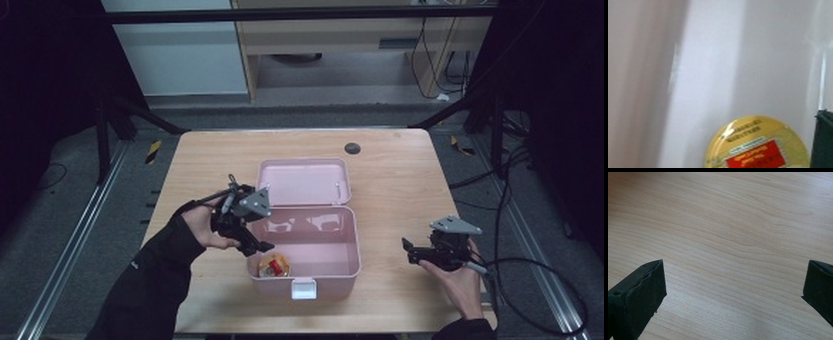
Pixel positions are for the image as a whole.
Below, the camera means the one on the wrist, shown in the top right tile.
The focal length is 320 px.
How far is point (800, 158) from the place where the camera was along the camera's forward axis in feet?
0.735

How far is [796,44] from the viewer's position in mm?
269

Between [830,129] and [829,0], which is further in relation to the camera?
[829,0]

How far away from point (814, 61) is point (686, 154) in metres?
0.126

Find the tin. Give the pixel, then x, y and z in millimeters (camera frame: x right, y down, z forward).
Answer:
(759, 167), at (27, 58, 221)

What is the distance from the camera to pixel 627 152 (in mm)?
235

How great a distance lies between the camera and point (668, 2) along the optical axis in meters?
0.275

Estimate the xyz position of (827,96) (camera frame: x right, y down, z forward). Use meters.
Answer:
(0.082, 0.010, 0.259)

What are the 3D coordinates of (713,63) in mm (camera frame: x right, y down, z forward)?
(-7, -17, 263)

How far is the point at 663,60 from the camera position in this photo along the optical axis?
0.862ft

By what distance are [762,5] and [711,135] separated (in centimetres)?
11.7

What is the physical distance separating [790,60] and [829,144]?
174mm

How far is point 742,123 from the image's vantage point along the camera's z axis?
0.748 feet

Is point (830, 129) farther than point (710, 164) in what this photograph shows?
No

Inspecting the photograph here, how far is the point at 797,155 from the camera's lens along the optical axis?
224 millimetres

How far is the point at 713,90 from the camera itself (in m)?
0.256

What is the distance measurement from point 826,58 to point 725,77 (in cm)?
8.2

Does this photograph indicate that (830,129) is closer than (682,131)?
Yes
